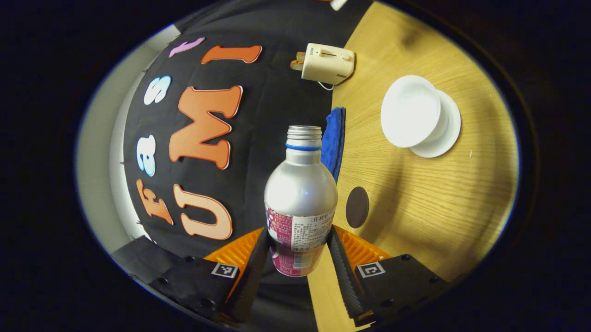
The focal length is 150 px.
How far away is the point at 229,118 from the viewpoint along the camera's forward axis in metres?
0.50

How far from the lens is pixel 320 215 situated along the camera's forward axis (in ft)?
0.32

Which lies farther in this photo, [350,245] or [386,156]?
[386,156]

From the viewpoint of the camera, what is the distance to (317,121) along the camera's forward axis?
56.5 centimetres

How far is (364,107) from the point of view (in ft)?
0.91

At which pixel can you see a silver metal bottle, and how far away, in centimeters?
(300, 198), 9.5 centimeters

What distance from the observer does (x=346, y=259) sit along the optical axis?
0.259 ft

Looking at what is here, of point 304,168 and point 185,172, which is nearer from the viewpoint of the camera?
point 304,168

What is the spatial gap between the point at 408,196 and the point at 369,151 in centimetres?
13.2

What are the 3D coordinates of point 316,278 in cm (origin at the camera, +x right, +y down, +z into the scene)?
(7.7, 44.4, 38.6)

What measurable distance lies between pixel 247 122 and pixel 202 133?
0.20 metres

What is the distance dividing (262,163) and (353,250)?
482mm

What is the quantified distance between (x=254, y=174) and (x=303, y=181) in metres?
0.46

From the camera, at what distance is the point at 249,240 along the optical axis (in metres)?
0.11

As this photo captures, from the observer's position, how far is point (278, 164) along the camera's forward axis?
543 mm

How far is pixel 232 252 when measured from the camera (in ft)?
0.29

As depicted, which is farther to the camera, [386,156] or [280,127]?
[280,127]

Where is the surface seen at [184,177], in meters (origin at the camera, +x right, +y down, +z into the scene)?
(-0.484, 0.043, 0.512)
